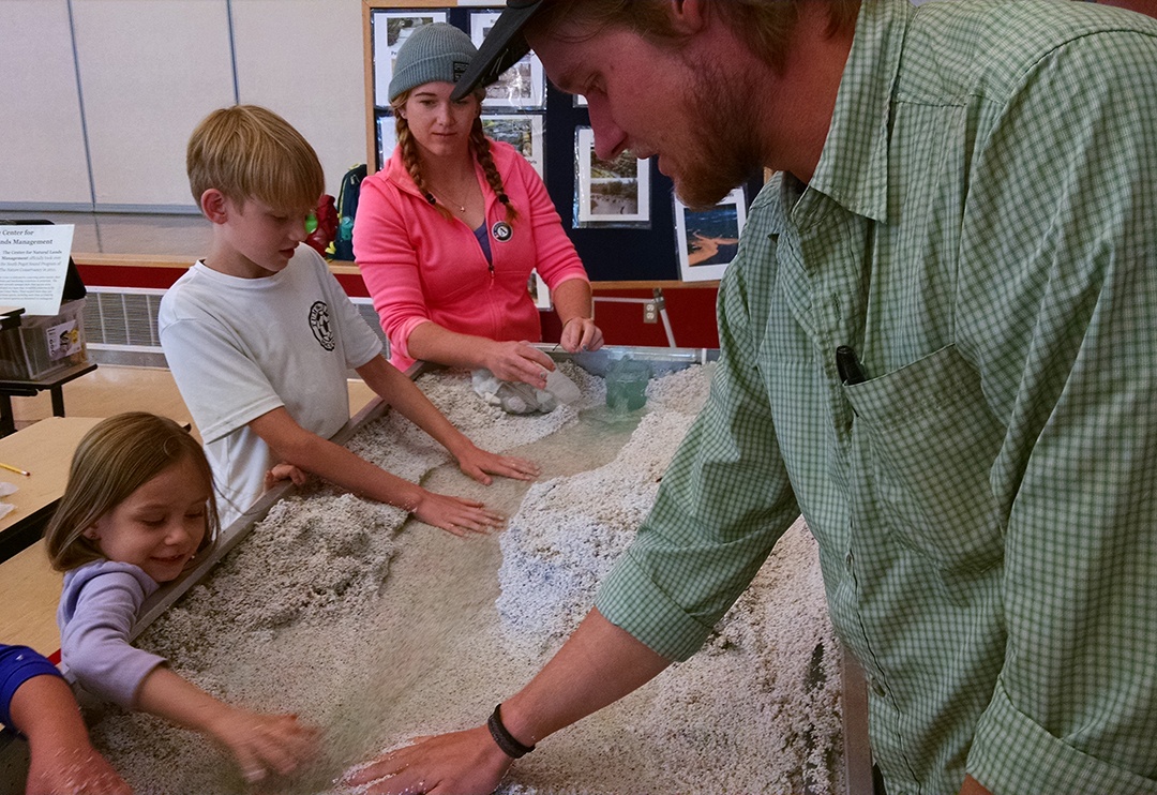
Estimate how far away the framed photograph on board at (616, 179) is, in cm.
388.7
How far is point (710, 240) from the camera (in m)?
3.932
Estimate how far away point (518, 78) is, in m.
3.826
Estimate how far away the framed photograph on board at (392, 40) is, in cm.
377.3
